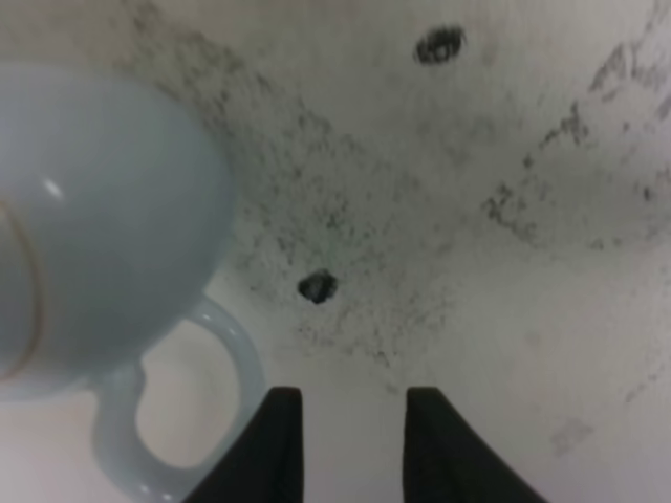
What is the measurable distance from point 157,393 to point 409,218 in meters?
0.106

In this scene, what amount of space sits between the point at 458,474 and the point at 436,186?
8.4 cm

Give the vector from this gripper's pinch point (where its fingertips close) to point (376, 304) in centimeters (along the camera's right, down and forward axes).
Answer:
(0.7, -1.7, 5.0)

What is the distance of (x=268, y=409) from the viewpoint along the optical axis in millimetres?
108

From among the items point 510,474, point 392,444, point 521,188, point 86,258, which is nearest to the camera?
point 510,474

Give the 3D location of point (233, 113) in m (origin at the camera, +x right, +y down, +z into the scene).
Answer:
(-0.028, -0.038, 0.169)

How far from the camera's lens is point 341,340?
0.594ft

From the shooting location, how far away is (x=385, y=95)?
0.508 feet

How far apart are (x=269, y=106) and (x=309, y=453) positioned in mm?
106

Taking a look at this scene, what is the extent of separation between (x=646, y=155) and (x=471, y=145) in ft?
0.125

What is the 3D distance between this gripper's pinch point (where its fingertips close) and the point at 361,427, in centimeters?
6.9

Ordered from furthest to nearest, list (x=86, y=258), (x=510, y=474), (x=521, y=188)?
1. (x=521, y=188)
2. (x=86, y=258)
3. (x=510, y=474)

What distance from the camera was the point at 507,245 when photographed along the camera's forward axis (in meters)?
0.158

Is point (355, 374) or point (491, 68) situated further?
point (355, 374)

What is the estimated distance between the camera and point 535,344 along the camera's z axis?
16.4 cm

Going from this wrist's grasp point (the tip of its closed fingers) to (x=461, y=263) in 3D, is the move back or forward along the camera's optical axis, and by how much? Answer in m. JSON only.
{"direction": "forward", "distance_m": 0.039}

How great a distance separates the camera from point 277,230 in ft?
0.577

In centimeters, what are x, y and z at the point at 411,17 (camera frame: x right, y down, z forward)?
(1.6, -5.5, 14.7)

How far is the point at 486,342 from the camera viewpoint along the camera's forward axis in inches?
6.60

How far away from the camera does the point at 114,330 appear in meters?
0.128

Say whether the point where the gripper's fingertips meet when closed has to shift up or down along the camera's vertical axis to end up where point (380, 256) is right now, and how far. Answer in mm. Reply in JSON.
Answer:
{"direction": "up", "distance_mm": 30}

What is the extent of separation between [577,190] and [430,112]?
3.9 centimetres

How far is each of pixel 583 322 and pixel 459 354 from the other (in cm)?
3.2

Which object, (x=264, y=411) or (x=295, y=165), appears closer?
(x=264, y=411)

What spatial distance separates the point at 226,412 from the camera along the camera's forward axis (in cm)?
20.4

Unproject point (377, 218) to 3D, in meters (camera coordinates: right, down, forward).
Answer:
(0.010, -0.010, 0.166)

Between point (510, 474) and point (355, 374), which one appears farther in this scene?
point (355, 374)
